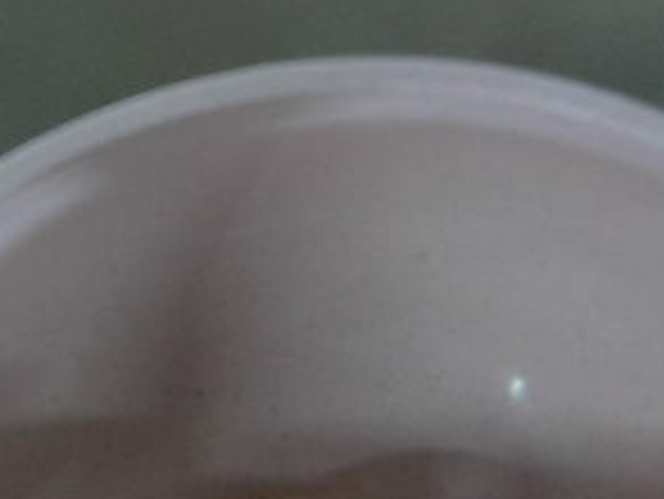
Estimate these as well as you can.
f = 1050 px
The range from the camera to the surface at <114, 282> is 5.7 in.
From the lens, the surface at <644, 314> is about 5.9 in away.
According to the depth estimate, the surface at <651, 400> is 6.3 in from the camera.
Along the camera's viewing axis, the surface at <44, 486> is 6.3 in out.
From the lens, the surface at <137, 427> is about 6.5 in away.
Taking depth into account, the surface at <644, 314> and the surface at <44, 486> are 3.6 in apart.
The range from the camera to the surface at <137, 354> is 6.2 in.
